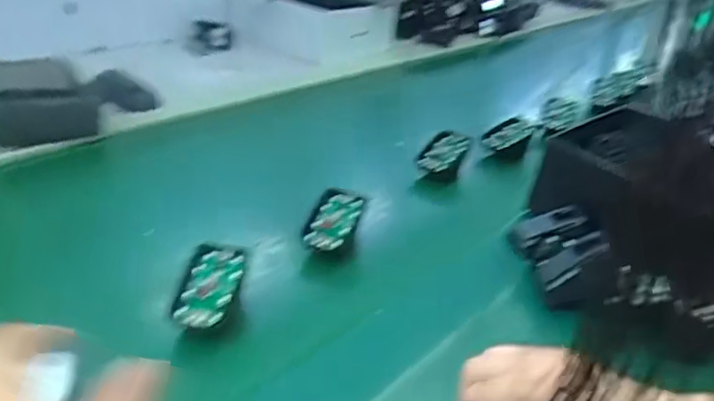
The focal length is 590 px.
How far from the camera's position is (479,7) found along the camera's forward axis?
52.51 inches

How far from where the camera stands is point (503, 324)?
0.48 m

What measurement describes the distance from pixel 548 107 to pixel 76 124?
0.63m

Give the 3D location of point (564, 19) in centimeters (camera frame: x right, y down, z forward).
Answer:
(54.2, -47.5, 154.2)

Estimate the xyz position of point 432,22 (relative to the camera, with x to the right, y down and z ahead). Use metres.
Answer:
(0.152, -0.361, 1.197)

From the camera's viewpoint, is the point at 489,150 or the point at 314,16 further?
the point at 314,16

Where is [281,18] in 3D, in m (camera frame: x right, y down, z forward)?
(-0.128, -0.307, 0.993)

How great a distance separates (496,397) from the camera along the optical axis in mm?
325

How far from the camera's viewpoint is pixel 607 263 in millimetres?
476

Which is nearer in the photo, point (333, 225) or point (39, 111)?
point (333, 225)

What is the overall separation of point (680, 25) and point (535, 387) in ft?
6.74

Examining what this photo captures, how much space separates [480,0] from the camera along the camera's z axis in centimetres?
132.1

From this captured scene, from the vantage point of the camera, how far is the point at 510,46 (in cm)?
132.5

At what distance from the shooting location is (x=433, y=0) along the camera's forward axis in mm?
1194

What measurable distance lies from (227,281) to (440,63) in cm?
76.2

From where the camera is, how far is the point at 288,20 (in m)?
0.98

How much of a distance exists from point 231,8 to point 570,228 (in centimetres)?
76.8

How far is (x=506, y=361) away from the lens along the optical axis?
339 millimetres

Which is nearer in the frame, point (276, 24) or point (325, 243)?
point (325, 243)

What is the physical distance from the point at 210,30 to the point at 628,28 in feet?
4.51

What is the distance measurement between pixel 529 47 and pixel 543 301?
39.69 inches

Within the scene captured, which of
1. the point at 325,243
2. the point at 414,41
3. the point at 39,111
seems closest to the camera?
the point at 325,243

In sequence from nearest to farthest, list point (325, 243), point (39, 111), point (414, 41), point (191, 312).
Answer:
1. point (191, 312)
2. point (325, 243)
3. point (39, 111)
4. point (414, 41)
